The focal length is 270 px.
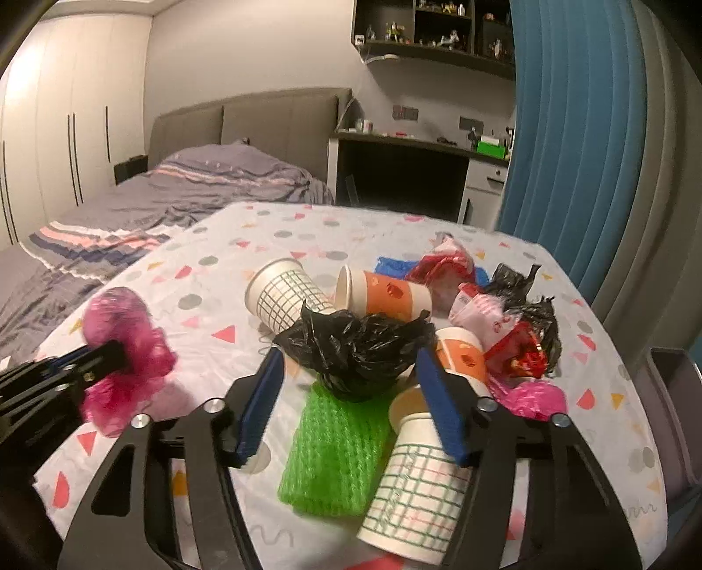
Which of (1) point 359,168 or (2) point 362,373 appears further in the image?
(1) point 359,168

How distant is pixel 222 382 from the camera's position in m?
0.208

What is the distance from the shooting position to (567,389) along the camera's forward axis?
0.677 ft

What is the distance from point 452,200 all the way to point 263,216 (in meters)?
1.152

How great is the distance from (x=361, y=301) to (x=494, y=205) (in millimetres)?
1324

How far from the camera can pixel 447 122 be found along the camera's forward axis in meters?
1.544

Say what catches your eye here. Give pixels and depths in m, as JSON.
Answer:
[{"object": "crumpled black plastic bag", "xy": [355, 347], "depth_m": 0.148}, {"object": "grid-printed paper cup", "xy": [417, 486], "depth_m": 0.103}]

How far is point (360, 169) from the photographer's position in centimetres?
160.2

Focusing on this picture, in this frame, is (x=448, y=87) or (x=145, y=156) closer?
(x=448, y=87)

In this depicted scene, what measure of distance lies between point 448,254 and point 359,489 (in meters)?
0.236

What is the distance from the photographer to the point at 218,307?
0.966ft

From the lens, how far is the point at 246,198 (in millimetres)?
1102

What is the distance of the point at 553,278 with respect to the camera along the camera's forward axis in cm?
41.5

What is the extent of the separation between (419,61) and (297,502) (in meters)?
2.115

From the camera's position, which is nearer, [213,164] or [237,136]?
[213,164]

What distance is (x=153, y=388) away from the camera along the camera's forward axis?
144 millimetres

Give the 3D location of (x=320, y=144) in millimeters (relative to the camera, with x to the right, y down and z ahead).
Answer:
(-178, -880, 1512)

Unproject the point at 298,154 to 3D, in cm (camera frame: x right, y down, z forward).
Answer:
(-32.0, -83.5, 155.2)
